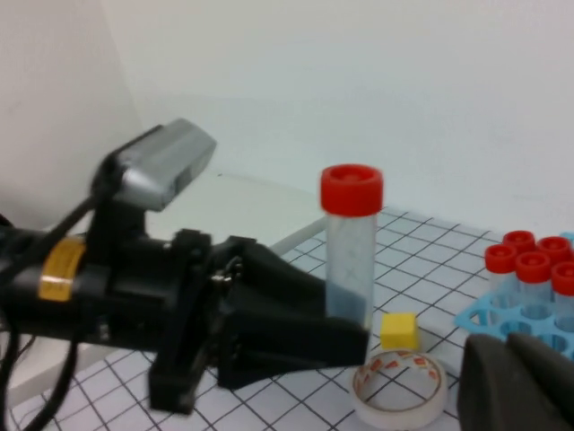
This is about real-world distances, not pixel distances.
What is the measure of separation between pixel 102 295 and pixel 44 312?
0.04 meters

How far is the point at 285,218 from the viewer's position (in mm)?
913

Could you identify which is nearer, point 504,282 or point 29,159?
point 504,282

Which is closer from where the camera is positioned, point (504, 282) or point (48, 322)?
point (48, 322)

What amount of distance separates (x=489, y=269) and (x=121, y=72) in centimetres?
113.0

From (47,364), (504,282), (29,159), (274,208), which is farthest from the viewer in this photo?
(29,159)

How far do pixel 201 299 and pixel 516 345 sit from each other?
0.19 metres

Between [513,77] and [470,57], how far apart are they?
0.06 meters

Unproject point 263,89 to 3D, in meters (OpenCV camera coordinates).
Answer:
(-0.030, -0.237, 0.959)

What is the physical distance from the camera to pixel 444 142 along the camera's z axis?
70.8 cm

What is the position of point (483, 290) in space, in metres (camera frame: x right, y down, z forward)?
(0.228, 0.076, 0.610)

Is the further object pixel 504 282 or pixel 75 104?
pixel 75 104

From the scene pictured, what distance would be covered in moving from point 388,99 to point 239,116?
1.277ft

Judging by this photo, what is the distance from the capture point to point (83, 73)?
4.284ft

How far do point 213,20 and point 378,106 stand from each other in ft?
1.27

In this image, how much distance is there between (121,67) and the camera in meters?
1.36

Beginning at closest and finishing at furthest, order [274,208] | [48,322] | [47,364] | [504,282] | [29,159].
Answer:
1. [48,322]
2. [504,282]
3. [47,364]
4. [274,208]
5. [29,159]

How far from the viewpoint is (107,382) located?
0.61 metres

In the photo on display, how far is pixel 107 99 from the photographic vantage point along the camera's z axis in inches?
53.18

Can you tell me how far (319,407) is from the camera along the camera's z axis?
499mm

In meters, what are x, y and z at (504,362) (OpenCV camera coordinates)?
(0.040, 0.025, 0.096)

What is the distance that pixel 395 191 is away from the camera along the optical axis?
0.82m

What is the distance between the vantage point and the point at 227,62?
1.00 m
